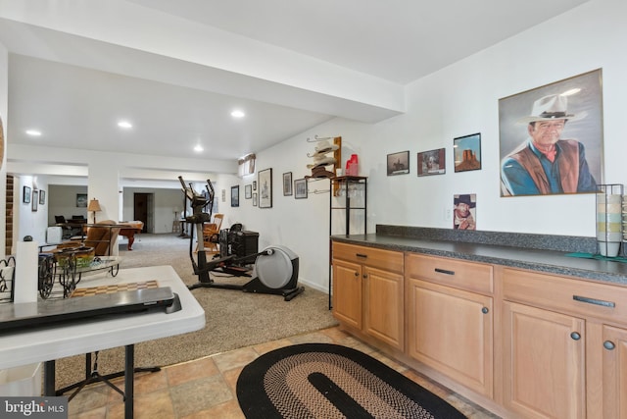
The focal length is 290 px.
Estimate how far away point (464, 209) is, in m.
2.416
